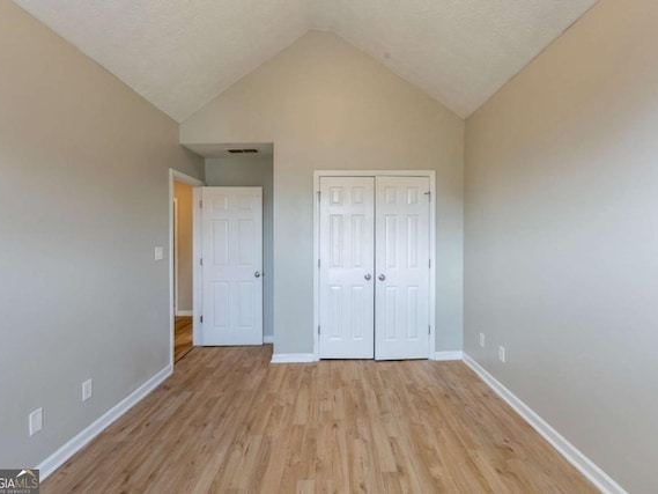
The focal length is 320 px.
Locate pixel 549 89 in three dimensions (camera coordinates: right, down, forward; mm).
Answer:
(1459, -1038, 2096)

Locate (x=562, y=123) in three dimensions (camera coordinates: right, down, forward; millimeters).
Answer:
(1455, -770, 1975)

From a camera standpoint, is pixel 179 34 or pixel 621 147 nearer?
pixel 621 147

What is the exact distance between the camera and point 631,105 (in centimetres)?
151

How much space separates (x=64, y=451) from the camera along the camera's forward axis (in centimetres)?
197

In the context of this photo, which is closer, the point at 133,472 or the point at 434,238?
the point at 133,472

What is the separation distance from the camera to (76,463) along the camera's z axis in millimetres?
1954

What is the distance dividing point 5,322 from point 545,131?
332cm

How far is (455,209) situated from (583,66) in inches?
70.0

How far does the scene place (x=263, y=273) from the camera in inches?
160

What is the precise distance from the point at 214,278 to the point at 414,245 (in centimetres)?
243

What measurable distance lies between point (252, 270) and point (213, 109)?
1.85 metres

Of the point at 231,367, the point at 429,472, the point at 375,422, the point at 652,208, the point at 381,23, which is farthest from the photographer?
the point at 231,367

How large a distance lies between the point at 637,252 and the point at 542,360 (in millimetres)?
1019

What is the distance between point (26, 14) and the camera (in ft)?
5.73

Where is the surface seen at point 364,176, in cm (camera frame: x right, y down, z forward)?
(39, -76, 344)

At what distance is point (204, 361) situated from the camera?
140 inches

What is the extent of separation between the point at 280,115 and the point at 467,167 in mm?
2046

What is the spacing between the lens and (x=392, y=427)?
226cm

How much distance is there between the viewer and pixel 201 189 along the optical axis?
3955 mm

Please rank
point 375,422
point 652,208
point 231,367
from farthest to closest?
1. point 231,367
2. point 375,422
3. point 652,208

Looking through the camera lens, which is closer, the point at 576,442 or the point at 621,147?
the point at 621,147

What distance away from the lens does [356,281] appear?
137 inches
